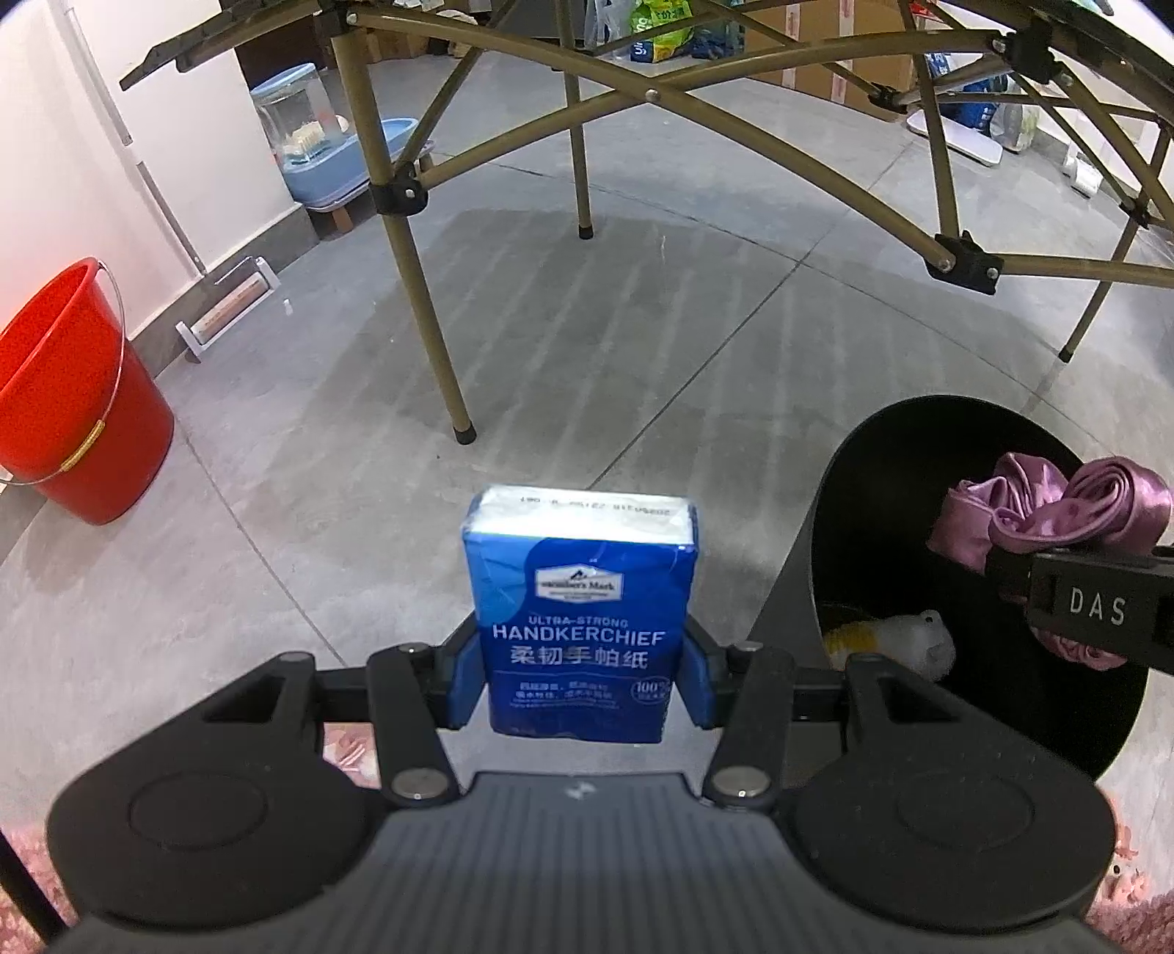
upright blue tissue pack position in the image ... <580, 613>
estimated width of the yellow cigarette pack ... Not in view.
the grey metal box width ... No grey metal box in this image.
